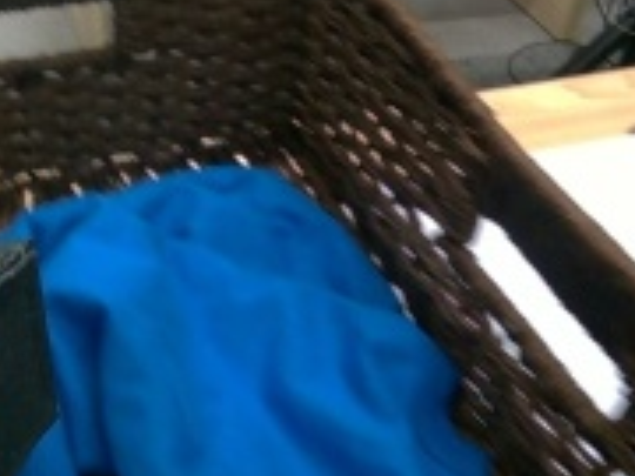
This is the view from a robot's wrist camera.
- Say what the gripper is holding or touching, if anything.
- Nothing; no gripper is clearly visible
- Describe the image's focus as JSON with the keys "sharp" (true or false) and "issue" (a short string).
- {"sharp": false, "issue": "blurry"}
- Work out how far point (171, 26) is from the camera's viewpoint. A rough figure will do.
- 337 millimeters
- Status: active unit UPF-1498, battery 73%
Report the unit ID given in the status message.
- The unit ID is UPF-1498.
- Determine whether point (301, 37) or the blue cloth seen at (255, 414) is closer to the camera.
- the blue cloth seen at (255, 414)
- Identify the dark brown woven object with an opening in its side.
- It is a woven basket, like wicker.
